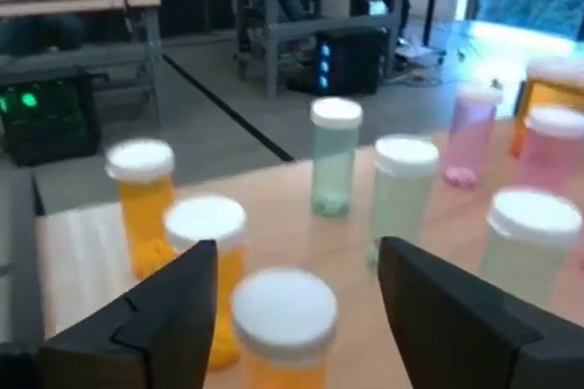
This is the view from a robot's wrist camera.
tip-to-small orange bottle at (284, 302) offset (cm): left: 0, down: 1, back: 0
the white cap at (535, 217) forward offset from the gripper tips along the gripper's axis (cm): 4
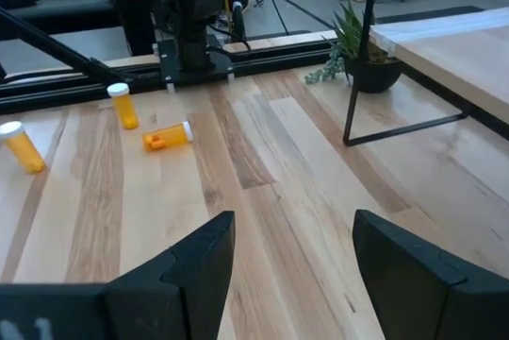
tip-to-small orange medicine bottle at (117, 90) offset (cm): left: 21, up: 1, forward: 33
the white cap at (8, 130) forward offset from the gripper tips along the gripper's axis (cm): 24
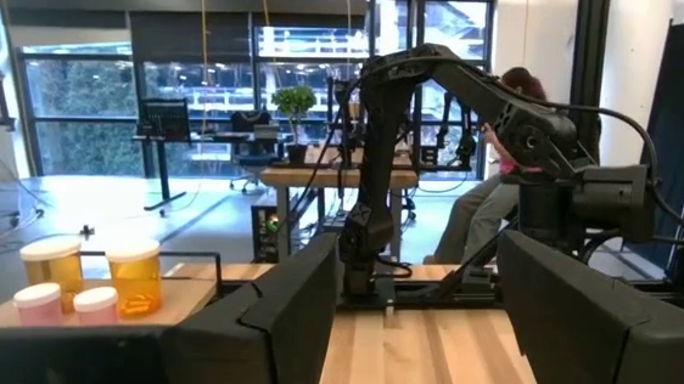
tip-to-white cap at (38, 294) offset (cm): left: 27, down: 13, forward: 15
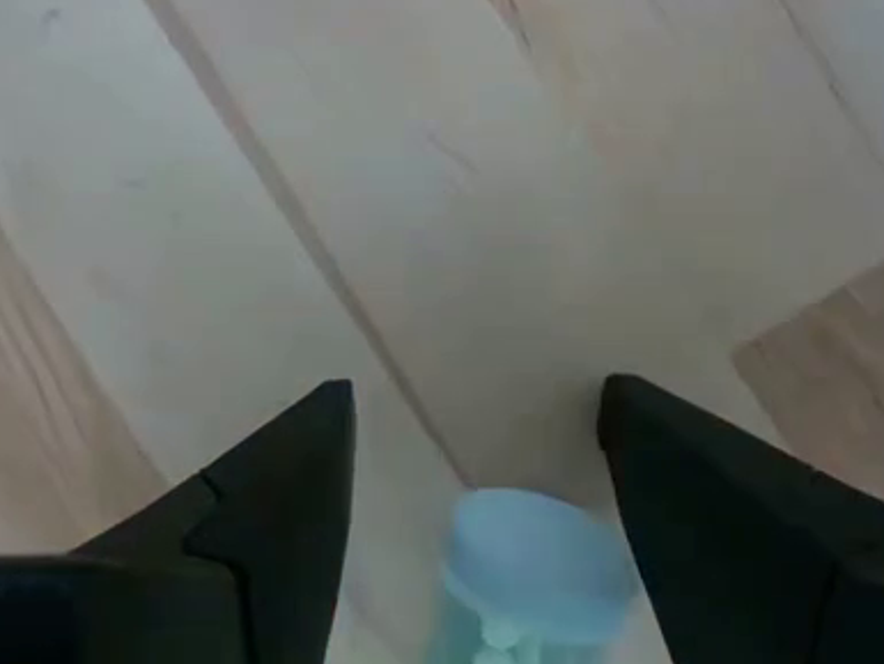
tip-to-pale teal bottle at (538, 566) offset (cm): right: 1, down: 2, back: 1
